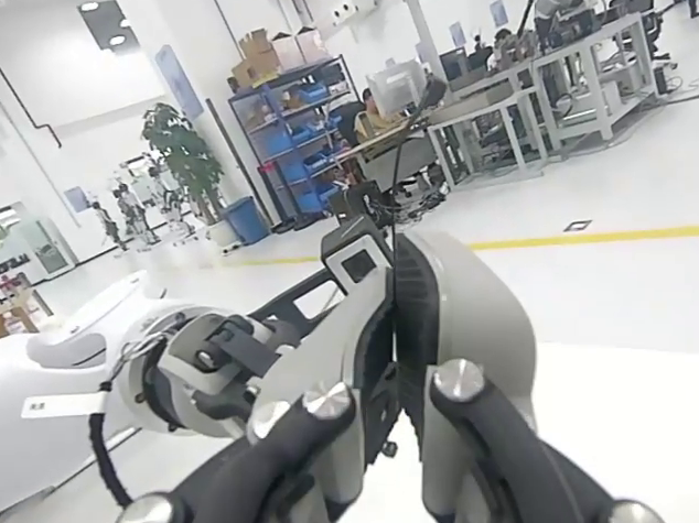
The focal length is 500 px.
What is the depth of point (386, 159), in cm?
423.0
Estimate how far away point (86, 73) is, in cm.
640.6
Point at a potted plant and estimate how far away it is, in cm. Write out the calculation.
Location: (170, 132)
Endpoints: (151, 107), (224, 209)
Size in the image = sqrt((224 - 151)**2 + (209 - 107)**2) = 125 px
Actual size ~ 135.6 cm
Depth = focal length * actual size / size in the image = 500 * 135.6 / 125 = 542.4 cm
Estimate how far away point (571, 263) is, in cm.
234.4
